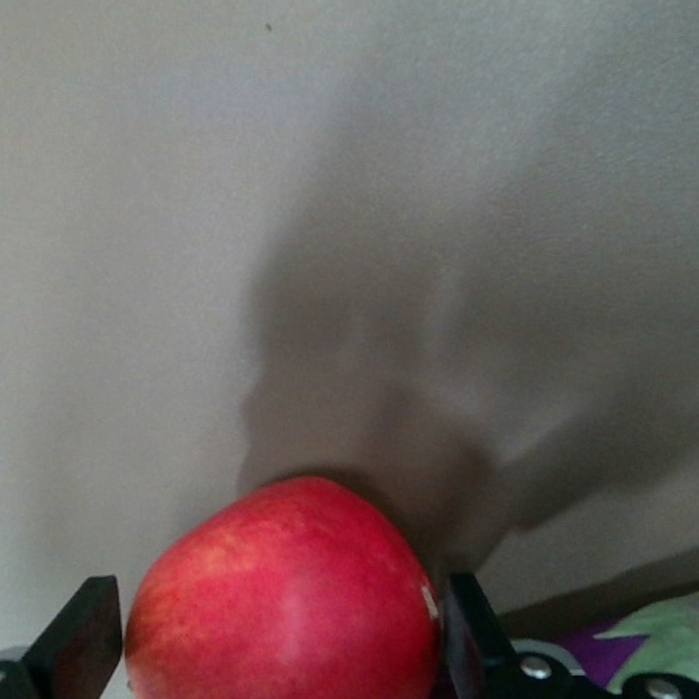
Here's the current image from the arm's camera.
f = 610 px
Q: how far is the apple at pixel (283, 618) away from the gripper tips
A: 4.1 centimetres
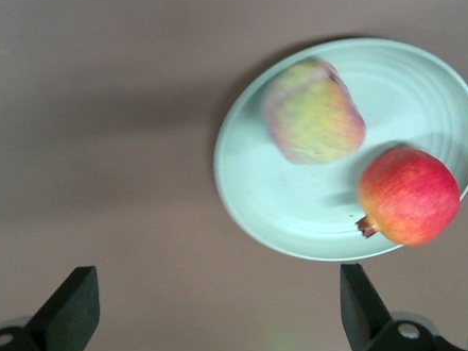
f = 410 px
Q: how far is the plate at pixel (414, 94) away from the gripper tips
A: 24.4 centimetres
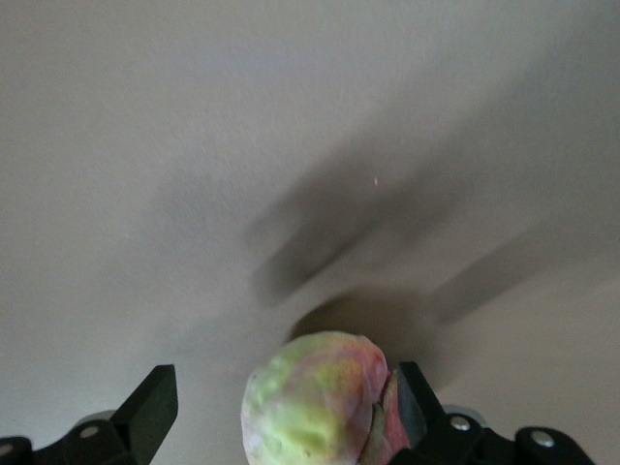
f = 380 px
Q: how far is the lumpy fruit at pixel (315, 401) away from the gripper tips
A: 3.0 centimetres
